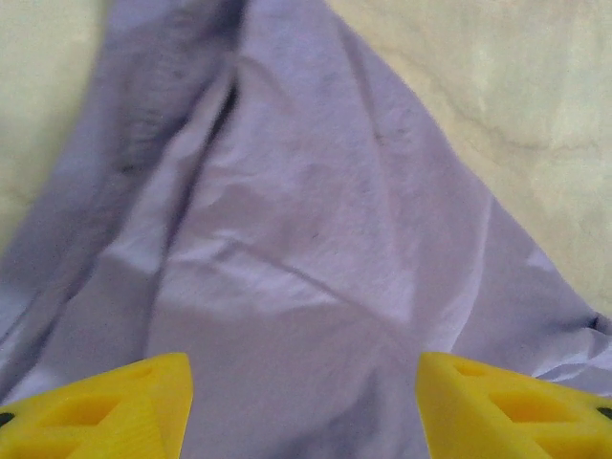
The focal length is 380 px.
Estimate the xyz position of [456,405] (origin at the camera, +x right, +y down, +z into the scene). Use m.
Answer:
(0.030, 0.034, 0.072)

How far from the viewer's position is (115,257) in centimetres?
12.5

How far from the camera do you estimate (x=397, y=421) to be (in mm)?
213

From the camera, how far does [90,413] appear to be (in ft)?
0.238

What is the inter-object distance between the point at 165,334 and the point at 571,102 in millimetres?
293

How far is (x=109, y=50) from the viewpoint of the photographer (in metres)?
0.113

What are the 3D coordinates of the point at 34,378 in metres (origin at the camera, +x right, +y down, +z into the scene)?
(-0.085, 0.047, 0.118)

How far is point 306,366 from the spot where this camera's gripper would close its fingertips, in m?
0.088

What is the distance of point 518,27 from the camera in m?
0.212

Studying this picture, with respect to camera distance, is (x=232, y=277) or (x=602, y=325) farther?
(x=602, y=325)

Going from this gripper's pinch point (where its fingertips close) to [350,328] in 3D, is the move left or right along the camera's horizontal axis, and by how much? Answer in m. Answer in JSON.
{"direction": "right", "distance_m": 0.024}

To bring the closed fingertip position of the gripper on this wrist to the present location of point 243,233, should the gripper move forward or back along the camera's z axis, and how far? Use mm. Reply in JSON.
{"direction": "forward", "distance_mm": 55}

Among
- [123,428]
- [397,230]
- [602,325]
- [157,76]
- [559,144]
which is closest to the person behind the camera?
[123,428]

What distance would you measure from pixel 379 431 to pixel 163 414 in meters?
0.167

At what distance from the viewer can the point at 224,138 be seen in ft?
0.449

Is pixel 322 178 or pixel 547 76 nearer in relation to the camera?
pixel 322 178

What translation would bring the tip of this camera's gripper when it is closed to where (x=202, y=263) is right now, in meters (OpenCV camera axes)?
(-0.038, -0.023, 0.048)

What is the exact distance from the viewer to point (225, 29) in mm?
129

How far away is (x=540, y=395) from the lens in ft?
0.228

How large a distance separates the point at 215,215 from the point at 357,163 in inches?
2.72

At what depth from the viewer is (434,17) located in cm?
17.8

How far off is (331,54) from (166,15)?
0.213ft

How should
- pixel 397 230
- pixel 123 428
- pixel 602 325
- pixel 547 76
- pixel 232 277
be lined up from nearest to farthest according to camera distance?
pixel 123 428 → pixel 232 277 → pixel 397 230 → pixel 547 76 → pixel 602 325

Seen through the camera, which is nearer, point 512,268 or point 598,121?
point 512,268

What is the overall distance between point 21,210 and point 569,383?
16.06 inches

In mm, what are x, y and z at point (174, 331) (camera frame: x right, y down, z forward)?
(-47, 38, 140)
